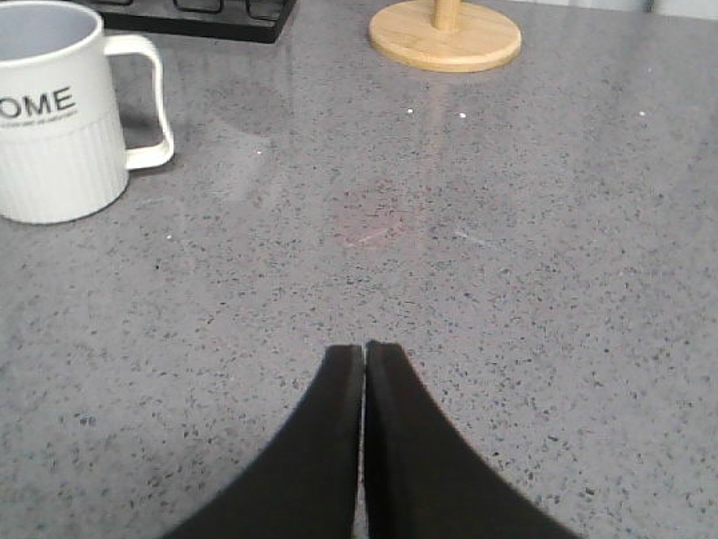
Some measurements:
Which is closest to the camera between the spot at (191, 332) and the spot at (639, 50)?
spot at (191, 332)
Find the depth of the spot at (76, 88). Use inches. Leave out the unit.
12.8
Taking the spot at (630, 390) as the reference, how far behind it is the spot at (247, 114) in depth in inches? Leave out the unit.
6.6
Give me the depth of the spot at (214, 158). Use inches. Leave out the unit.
16.5
